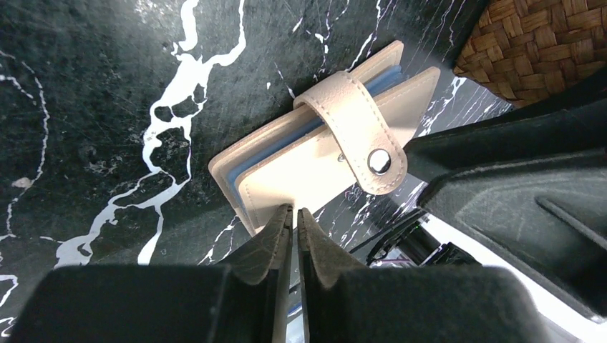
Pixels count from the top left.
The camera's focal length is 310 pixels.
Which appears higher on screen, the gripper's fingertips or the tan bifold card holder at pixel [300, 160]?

The tan bifold card holder at pixel [300, 160]

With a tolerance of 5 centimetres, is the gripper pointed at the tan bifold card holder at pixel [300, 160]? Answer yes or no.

Yes

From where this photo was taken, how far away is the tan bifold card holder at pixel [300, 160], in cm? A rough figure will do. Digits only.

13

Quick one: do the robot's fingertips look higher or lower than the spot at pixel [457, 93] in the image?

Lower

